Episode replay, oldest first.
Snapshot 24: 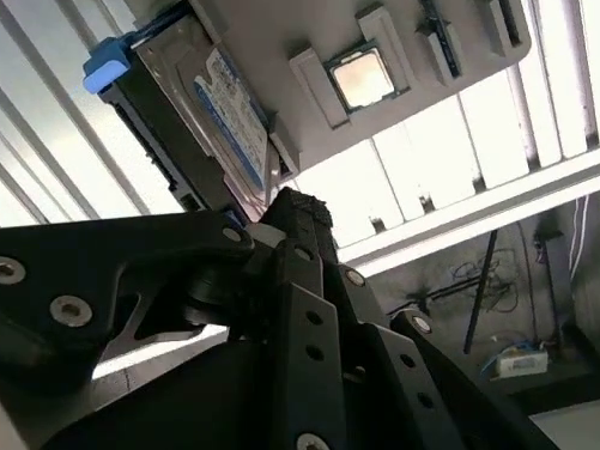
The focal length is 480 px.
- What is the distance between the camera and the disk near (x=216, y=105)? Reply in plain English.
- The distance from the camera to the disk near (x=216, y=105) is 219 mm.
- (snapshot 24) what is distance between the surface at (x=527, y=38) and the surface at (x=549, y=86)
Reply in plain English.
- The vector from the surface at (x=527, y=38) to the surface at (x=549, y=86) has a length of 60 mm.
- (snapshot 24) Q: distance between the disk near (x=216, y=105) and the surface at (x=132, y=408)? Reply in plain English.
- As the crow flies, the disk near (x=216, y=105) to the surface at (x=132, y=408) is 176 mm.
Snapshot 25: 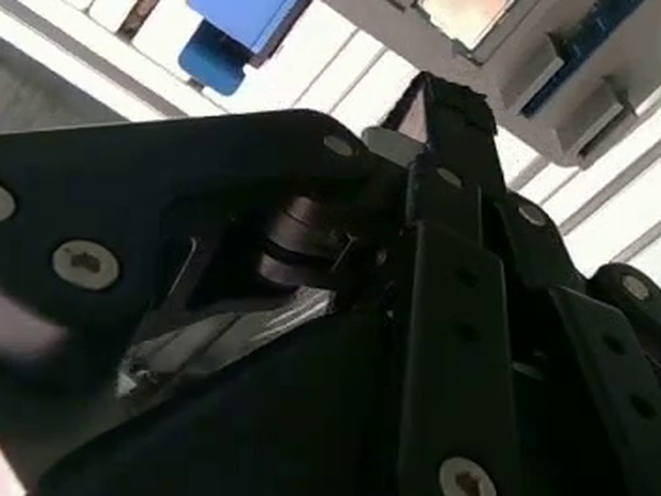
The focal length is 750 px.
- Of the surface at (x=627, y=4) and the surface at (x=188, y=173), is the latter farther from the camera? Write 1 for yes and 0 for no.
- 0
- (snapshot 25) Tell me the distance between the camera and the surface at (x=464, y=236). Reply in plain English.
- The depth at the surface at (x=464, y=236) is 107 mm.
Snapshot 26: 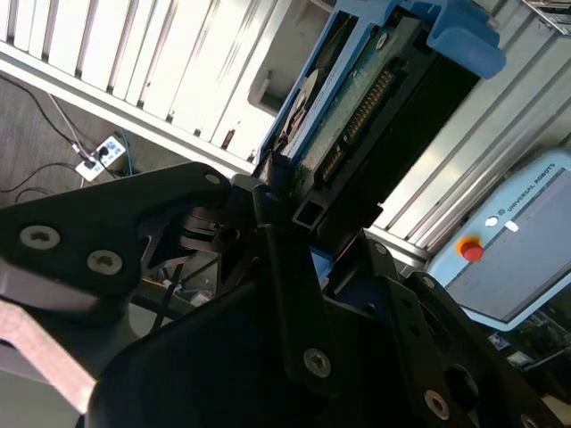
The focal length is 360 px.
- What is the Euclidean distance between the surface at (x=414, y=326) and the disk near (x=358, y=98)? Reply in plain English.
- The distance separating the surface at (x=414, y=326) and the disk near (x=358, y=98) is roughly 66 mm.
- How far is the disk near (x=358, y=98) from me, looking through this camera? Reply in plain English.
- The disk near (x=358, y=98) has a depth from the camera of 107 mm.
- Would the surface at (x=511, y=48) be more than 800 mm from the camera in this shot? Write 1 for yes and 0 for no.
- 0
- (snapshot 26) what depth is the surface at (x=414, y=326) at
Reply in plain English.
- The range from the camera to the surface at (x=414, y=326) is 87 mm.
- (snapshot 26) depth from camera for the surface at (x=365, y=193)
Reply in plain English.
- The depth at the surface at (x=365, y=193) is 111 mm.
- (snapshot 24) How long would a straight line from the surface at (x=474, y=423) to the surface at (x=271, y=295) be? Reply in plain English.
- The straight-line distance between the surface at (x=474, y=423) and the surface at (x=271, y=295) is 51 mm.
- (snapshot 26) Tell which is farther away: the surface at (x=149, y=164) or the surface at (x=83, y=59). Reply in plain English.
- Of the surface at (x=149, y=164) and the surface at (x=83, y=59), the more distant from the viewpoint is the surface at (x=149, y=164).
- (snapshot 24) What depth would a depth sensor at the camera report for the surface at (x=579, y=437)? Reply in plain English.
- The distance from the camera to the surface at (x=579, y=437) is 1274 mm.
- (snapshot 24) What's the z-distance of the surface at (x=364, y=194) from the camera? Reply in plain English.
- The camera's distance to the surface at (x=364, y=194) comes out to 369 mm.
